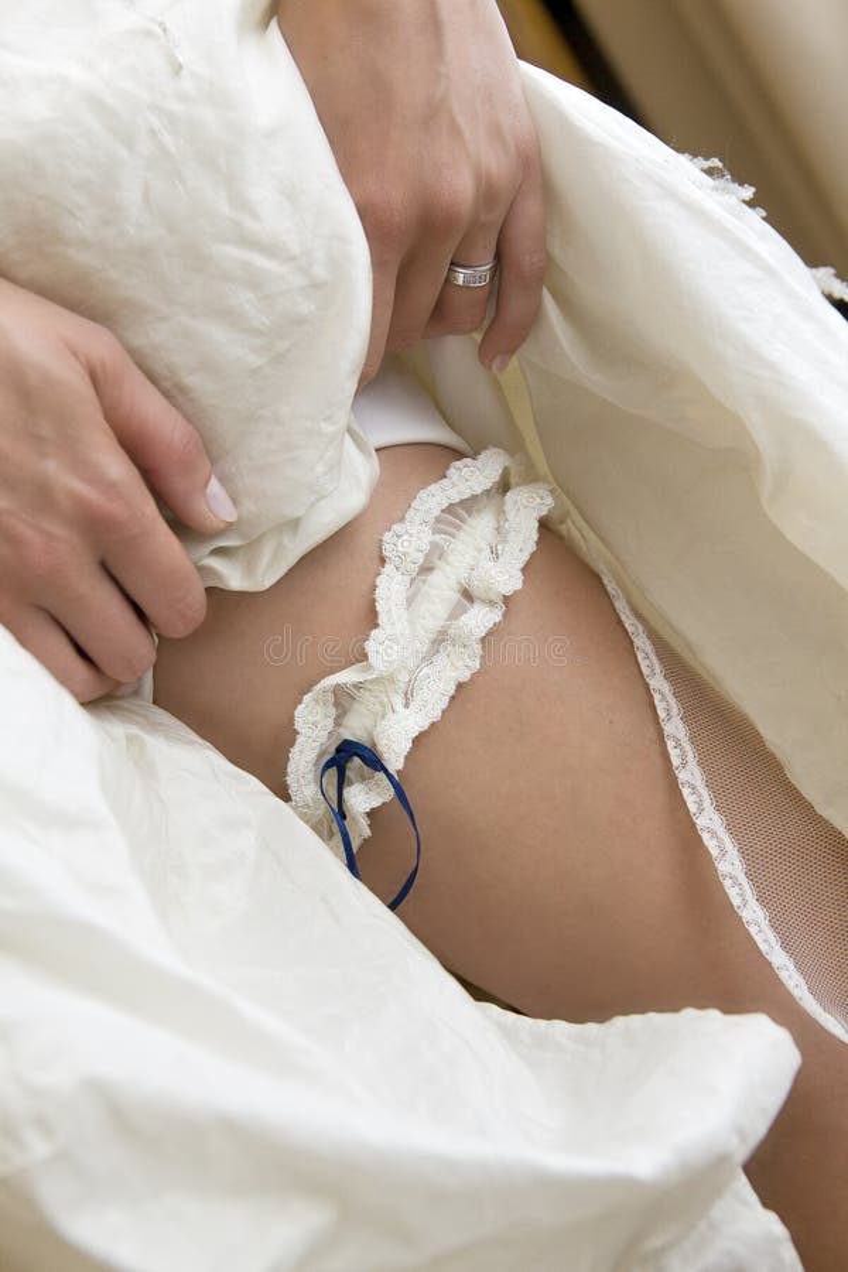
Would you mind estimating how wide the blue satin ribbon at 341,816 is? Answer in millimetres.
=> Roughly 25 millimetres.
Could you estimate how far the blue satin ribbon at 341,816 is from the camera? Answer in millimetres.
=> Looks like 569 millimetres.
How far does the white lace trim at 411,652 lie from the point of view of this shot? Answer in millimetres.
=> Roughly 568 millimetres from the viewpoint.
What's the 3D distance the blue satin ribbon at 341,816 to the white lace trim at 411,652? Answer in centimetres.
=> Approximately 6 centimetres.
